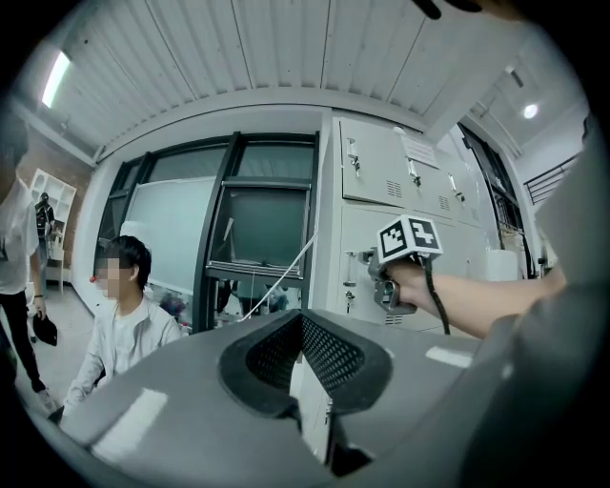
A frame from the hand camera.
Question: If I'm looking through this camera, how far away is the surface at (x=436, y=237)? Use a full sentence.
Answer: The picture puts the surface at (x=436, y=237) at a depth of 20.1 cm.

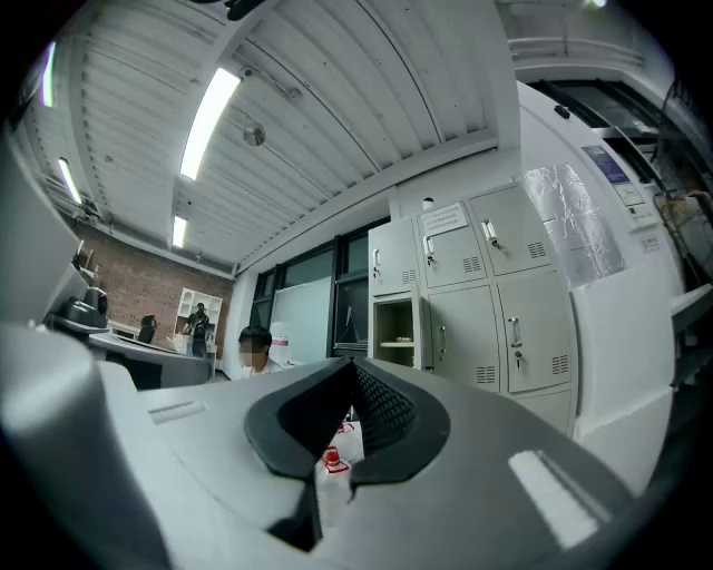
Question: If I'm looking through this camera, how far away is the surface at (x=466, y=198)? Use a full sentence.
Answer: The picture puts the surface at (x=466, y=198) at a depth of 72.7 cm.

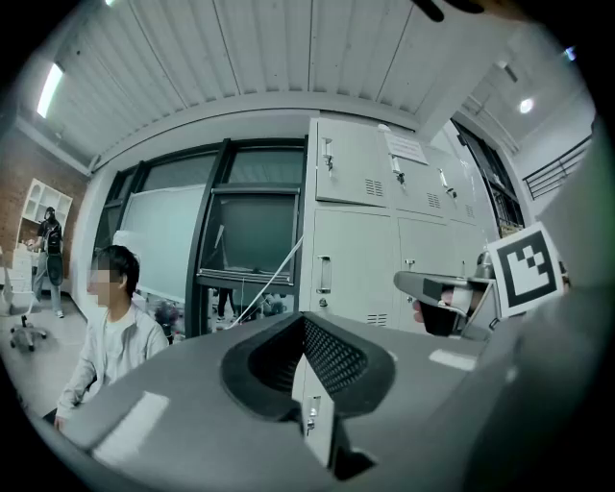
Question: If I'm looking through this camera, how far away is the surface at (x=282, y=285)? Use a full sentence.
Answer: The picture puts the surface at (x=282, y=285) at a depth of 110.6 cm.

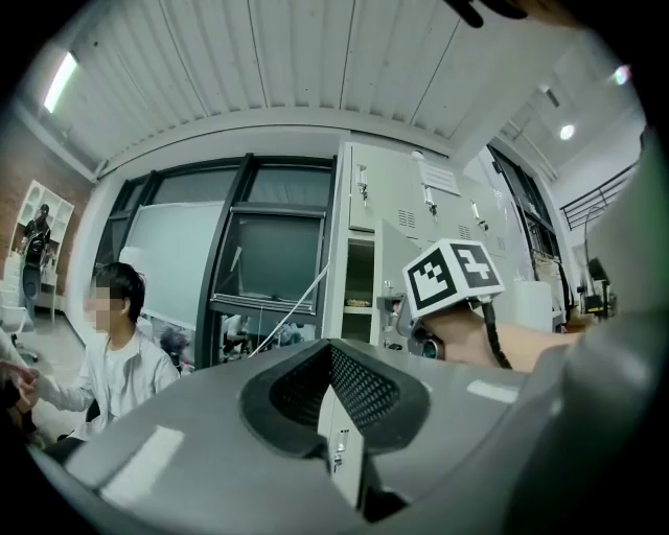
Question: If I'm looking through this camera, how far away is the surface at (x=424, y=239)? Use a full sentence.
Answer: The picture puts the surface at (x=424, y=239) at a depth of 51.7 cm.

